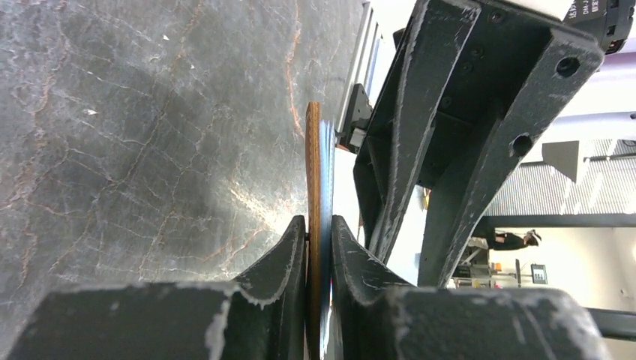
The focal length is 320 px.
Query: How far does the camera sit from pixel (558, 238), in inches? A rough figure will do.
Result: 152 in
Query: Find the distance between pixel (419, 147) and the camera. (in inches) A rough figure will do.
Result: 5 in
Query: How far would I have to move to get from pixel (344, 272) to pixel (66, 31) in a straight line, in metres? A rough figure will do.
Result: 0.18 m
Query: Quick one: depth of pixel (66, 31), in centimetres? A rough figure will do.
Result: 16 cm
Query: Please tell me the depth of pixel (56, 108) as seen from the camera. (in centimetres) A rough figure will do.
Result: 15 cm
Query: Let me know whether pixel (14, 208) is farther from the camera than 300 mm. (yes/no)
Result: no
